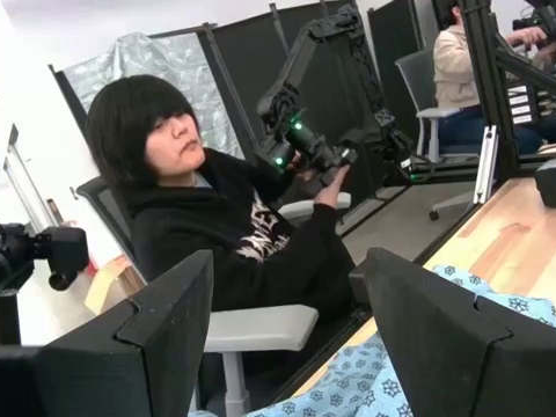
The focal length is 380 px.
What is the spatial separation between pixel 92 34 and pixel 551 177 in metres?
3.035

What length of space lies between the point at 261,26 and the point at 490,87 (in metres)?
2.511

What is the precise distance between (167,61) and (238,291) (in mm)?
2202

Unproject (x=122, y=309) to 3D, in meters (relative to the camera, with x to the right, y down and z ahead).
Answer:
(-0.030, 0.019, 0.070)

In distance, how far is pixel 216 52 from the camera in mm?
2652

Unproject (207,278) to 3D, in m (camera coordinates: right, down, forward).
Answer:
(-0.019, 0.018, 0.099)

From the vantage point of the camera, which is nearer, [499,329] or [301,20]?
[499,329]

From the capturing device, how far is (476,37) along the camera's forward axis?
0.707 metres

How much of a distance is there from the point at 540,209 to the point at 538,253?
0.134m

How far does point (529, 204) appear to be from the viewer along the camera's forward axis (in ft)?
2.019

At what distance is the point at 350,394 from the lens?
348 mm

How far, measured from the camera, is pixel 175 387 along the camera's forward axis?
76 millimetres

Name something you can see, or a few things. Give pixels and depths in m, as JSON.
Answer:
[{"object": "table", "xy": [519, 257], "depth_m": 0.495}]

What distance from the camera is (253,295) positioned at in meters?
0.568

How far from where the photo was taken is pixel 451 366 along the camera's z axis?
6.6 centimetres

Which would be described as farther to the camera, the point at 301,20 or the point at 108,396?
the point at 301,20

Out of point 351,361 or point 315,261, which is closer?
point 351,361

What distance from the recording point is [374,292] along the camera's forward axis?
9.8cm
